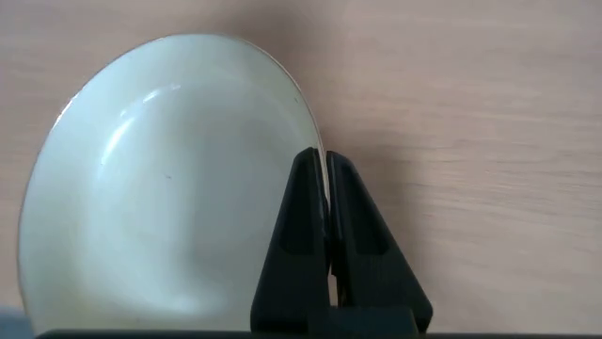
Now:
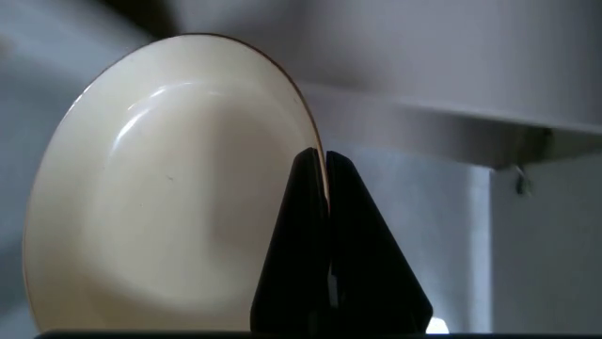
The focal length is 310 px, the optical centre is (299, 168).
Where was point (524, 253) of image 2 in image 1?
out of view
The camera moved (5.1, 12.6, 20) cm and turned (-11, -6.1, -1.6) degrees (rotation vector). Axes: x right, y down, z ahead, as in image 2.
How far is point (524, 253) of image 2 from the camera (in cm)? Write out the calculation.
Match in image 1: out of view, so can't triangulate
Depth ≈ 36.3 cm
